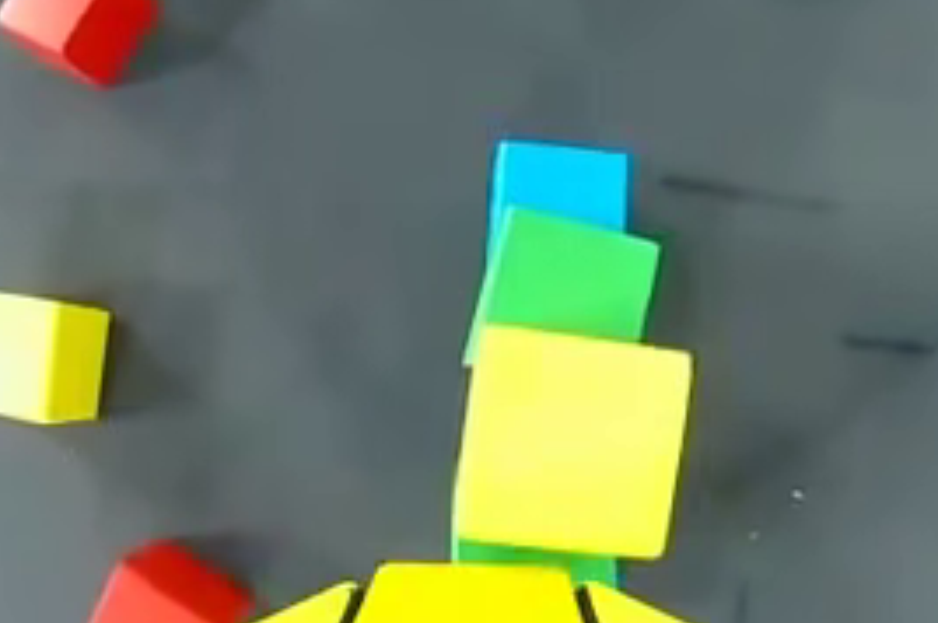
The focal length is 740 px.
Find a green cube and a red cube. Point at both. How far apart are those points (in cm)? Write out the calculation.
Green cube: at (561, 278), depth ≈ 12.9 cm
Red cube: at (78, 8), depth ≈ 15.9 cm
Gap across the image ≈ 14.1 cm
Depth gap = 15.9 - 12.9 = 3.0 cm
Distance = √(gap across the image² + depth gap²) = √(14.1² + 3.0²) = 14.4 cm
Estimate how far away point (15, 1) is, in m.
0.159
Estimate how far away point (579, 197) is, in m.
0.159
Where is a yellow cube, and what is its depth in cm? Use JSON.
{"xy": [33, 365], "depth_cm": 15.3}
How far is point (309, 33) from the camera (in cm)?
19.1
